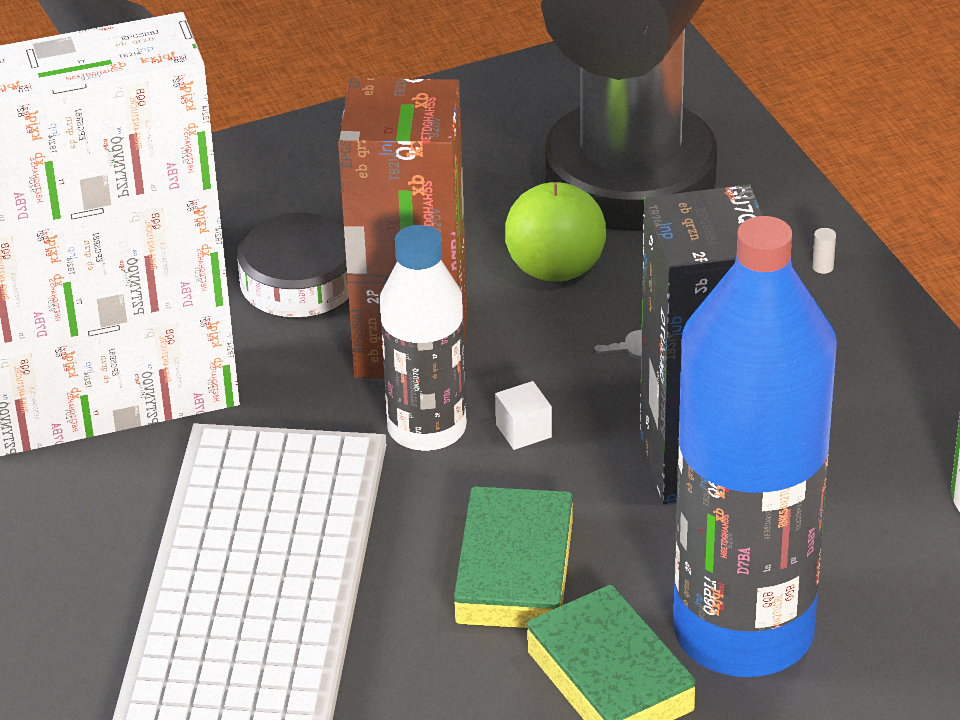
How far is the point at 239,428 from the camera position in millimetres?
1916

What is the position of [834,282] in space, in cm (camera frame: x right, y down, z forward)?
(25.2, -5.5, 204.0)

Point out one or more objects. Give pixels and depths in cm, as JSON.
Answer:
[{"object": "box", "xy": [397, 191], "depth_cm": 186.5}, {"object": "can", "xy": [294, 265], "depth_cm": 201.2}]

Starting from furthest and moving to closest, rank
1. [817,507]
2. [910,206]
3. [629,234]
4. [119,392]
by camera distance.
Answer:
[910,206] > [629,234] > [119,392] > [817,507]

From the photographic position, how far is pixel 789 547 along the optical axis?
168.9cm

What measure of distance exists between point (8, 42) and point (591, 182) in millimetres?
1589

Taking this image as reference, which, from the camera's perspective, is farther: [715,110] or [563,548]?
[715,110]

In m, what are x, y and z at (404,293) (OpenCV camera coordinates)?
(-0.048, -0.043, 1.840)

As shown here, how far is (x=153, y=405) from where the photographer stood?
1.932 meters

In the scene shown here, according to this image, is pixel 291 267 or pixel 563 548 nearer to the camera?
pixel 563 548

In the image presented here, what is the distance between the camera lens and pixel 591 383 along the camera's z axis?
1963 millimetres

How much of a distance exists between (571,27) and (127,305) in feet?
1.234

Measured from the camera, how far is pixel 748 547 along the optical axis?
168.2cm

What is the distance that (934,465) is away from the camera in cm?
189.4

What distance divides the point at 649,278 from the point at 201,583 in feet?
1.119

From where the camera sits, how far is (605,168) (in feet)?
6.853

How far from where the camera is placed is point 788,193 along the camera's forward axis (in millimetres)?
2119

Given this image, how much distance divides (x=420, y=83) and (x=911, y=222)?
1.406 meters
